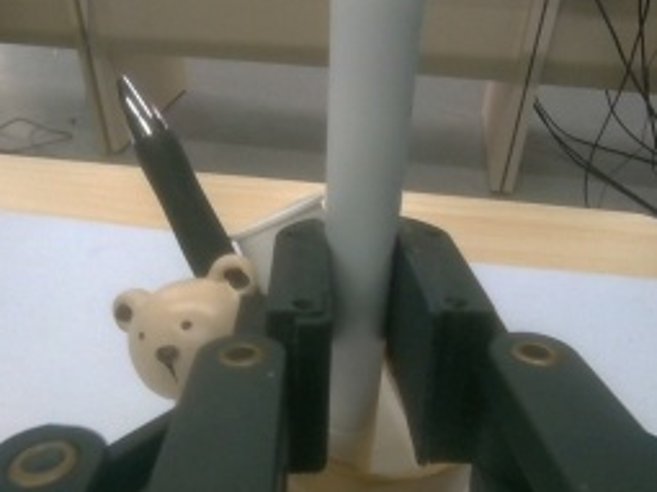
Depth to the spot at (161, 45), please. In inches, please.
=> 60.0
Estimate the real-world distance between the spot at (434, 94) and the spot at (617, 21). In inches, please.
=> 38.7
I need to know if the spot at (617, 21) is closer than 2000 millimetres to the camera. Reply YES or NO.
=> YES
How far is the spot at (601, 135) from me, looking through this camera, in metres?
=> 1.898
